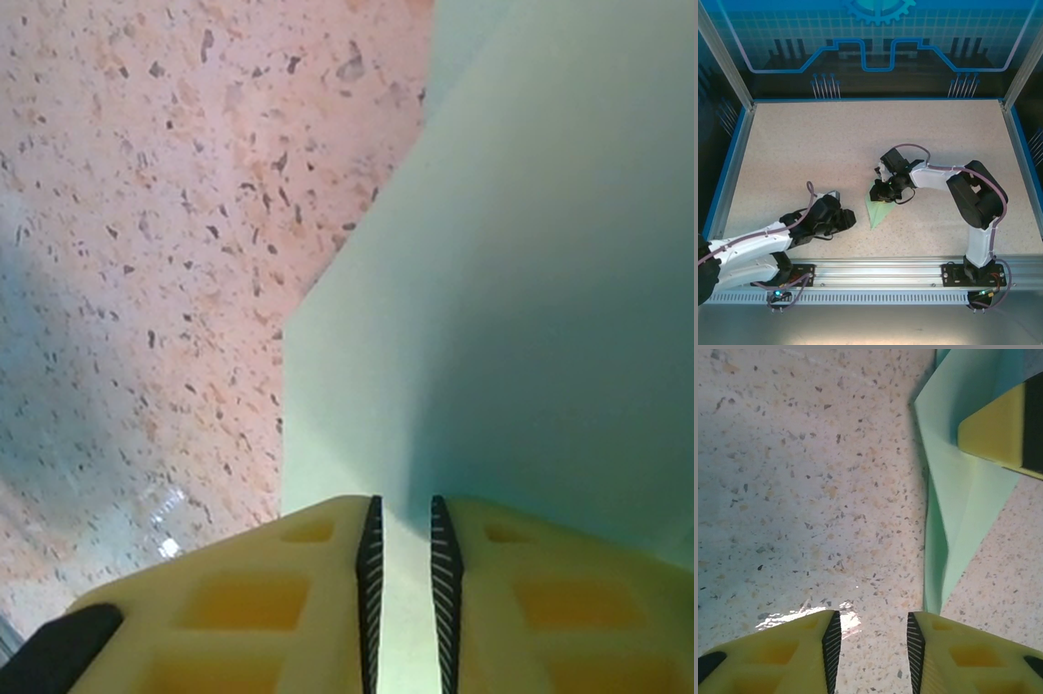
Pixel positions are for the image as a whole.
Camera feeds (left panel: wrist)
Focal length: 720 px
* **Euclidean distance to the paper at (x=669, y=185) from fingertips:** 0.055m
